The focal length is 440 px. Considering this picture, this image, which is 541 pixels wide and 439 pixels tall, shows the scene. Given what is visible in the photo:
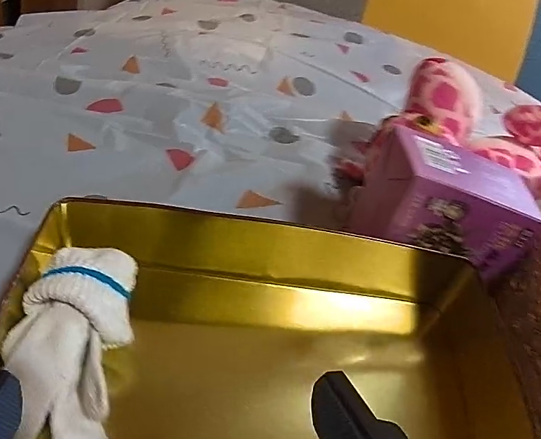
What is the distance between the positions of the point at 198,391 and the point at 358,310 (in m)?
0.126

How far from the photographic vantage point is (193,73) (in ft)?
1.626

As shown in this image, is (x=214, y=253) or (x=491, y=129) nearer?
(x=214, y=253)

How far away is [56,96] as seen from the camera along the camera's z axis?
1.335 ft

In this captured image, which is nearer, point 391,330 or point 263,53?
point 391,330

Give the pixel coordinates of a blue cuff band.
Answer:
[87, 272]

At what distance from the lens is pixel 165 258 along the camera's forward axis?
0.890 feet

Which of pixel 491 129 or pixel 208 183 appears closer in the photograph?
pixel 208 183

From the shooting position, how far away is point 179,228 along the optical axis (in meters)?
0.260

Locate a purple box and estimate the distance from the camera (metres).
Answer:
(449, 199), 0.260 metres

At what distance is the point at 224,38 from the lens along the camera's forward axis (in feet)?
1.912

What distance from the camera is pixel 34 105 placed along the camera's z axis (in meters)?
0.391

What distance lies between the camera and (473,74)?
0.791 metres

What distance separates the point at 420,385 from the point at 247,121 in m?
0.293

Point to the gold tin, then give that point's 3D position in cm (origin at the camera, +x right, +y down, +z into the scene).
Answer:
(241,226), at (-1.7, 0.4, 26.3)

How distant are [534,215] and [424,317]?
0.364 feet

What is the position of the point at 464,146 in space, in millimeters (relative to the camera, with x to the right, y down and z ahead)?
(175, -65, 364)

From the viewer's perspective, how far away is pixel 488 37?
2.837ft

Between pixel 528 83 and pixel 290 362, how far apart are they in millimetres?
969

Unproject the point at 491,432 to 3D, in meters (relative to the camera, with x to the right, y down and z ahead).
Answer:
(0.145, 0.124, 0.228)
